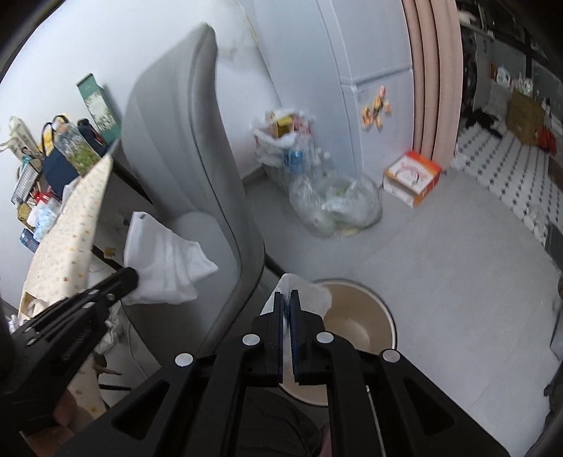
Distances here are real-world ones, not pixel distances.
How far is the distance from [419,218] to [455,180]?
1.313 feet

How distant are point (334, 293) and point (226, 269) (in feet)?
0.78

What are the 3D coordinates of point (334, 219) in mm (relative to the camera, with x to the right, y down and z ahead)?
(209, -86, 831)

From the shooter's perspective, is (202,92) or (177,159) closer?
(202,92)

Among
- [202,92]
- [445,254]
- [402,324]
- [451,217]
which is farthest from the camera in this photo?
[451,217]

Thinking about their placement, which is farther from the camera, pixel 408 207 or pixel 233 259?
pixel 408 207

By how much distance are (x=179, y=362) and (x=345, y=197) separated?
30.59 inches

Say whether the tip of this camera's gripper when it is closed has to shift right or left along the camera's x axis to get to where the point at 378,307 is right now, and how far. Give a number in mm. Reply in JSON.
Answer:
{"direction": "right", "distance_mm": 176}

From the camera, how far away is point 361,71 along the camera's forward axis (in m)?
0.50

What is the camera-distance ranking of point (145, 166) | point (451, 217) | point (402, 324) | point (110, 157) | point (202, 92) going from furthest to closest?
point (451, 217) → point (402, 324) → point (145, 166) → point (110, 157) → point (202, 92)

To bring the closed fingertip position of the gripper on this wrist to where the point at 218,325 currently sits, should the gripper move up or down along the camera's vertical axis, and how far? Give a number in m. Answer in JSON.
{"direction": "down", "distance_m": 0.137}

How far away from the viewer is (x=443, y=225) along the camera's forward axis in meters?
0.77

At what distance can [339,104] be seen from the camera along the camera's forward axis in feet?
2.13

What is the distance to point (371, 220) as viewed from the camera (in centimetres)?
79.2

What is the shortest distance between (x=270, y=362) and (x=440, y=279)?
0.87 meters

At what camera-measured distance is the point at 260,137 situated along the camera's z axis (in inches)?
33.87

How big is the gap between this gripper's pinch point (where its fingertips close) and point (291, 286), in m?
0.01

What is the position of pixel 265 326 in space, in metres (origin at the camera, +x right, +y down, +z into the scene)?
(-0.007, 0.039, 0.092)

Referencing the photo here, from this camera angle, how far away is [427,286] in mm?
674

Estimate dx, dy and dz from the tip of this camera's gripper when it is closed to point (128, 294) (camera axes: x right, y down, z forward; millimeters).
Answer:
(-130, 9, 17)

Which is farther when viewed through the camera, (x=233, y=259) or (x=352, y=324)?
(x=352, y=324)

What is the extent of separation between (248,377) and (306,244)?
0.89m

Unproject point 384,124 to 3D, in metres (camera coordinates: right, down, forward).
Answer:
(0.419, -0.473, 0.713)

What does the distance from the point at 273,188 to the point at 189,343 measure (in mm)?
962

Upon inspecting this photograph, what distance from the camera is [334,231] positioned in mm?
887

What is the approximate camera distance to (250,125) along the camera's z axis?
3.373 feet

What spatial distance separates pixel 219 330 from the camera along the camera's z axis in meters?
0.41
